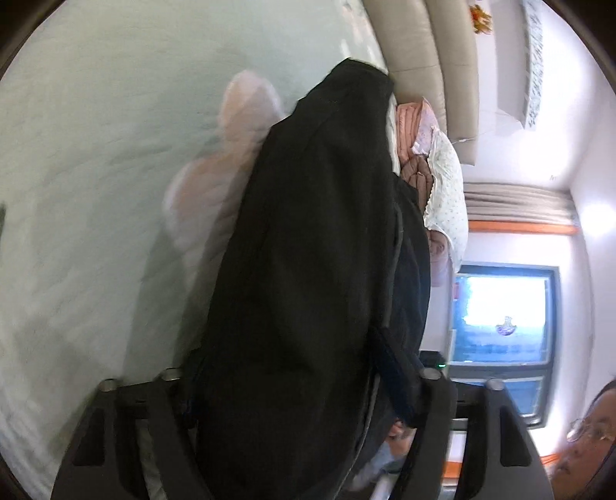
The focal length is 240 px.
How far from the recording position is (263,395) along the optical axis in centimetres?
7.6

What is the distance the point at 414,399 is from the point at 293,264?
0.220 feet

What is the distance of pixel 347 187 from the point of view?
0.358ft

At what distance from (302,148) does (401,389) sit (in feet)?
0.37

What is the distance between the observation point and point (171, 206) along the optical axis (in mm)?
92

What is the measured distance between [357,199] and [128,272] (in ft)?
0.35

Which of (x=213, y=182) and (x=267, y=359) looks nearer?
(x=267, y=359)

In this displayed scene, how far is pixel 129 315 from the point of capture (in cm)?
7.5

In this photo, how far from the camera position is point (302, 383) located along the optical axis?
7.9cm

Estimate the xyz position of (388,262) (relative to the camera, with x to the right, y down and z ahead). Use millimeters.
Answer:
(40, 1, 109)

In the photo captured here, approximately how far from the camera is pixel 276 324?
85 millimetres

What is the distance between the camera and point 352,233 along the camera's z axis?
0.343ft

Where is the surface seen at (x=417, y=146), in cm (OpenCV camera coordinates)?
(58.8, -59.2, 103.1)

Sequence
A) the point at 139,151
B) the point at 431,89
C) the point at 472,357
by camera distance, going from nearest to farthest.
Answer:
the point at 139,151 → the point at 431,89 → the point at 472,357

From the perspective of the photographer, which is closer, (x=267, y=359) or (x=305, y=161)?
(x=267, y=359)

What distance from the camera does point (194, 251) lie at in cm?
10.6

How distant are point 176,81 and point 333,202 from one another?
0.10m

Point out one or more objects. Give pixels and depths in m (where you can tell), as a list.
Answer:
- pale green quilted bedspread (96, 173)
- black garment (308, 269): 0.094 m
